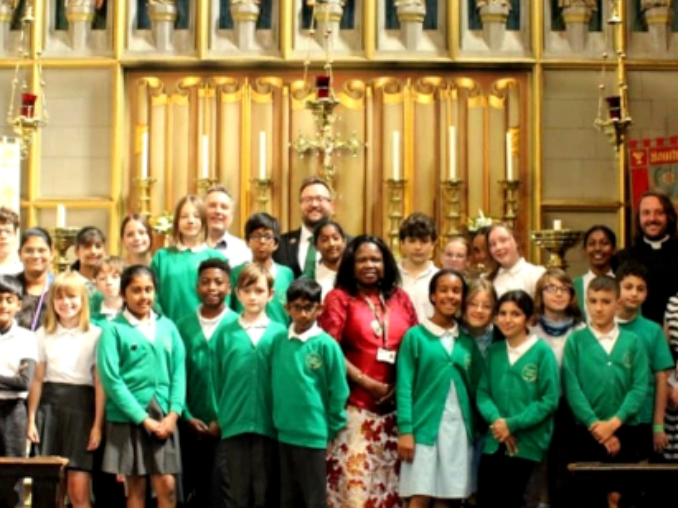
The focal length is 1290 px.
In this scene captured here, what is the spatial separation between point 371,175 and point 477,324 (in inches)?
149

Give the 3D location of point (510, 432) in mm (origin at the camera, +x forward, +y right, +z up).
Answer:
(4904, 654, -682)

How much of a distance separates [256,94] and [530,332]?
4070mm

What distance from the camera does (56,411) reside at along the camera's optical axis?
16.7ft

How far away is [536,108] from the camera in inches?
341

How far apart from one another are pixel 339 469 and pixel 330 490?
0.11m

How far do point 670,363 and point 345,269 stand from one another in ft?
4.37

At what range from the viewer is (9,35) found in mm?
8905

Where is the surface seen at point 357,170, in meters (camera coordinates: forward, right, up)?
(8.75, 0.12, 0.57)

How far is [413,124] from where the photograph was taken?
8.79 m

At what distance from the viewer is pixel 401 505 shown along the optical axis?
199 inches

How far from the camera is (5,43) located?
29.1 feet

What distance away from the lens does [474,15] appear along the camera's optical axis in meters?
8.97

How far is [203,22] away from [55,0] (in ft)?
3.64

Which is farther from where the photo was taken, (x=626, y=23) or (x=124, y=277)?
(x=626, y=23)

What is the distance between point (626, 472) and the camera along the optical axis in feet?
13.8

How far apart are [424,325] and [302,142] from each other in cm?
379

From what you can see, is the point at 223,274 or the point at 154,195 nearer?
the point at 223,274

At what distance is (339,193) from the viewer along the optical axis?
875cm

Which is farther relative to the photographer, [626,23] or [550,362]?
[626,23]

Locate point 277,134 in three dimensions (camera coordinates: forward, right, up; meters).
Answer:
(8.81, -0.42, 0.82)
